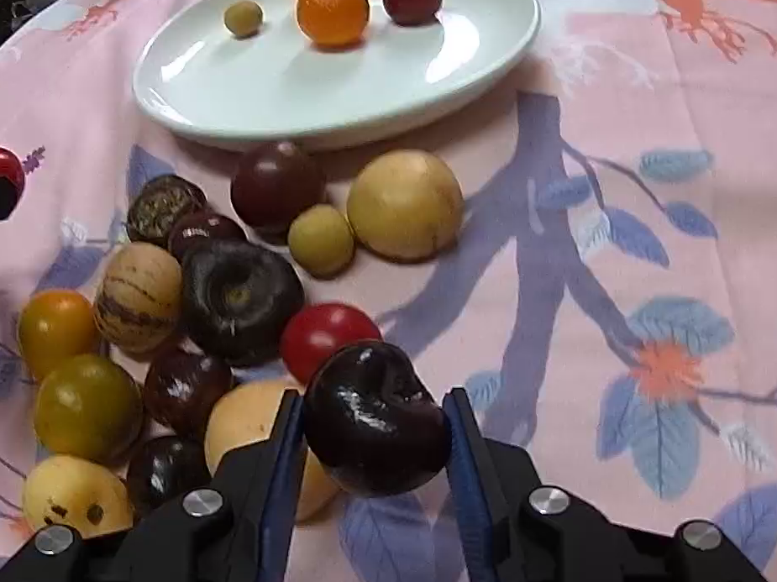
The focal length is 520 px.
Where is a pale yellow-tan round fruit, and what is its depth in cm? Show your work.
Location: (406, 205)
Endpoints: (347, 206), (463, 206)
Size in pixels = 463 - 347 = 116 px
Real size ~ 4.5 cm
Depth = focal length * real size / size in pixels = 520 * 4.5 / 116 = 20.2 cm
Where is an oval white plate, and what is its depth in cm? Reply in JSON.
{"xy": [214, 87], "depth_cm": 30.2}
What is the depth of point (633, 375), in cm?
15.9
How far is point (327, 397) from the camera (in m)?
0.11
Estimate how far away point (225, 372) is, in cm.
16.6
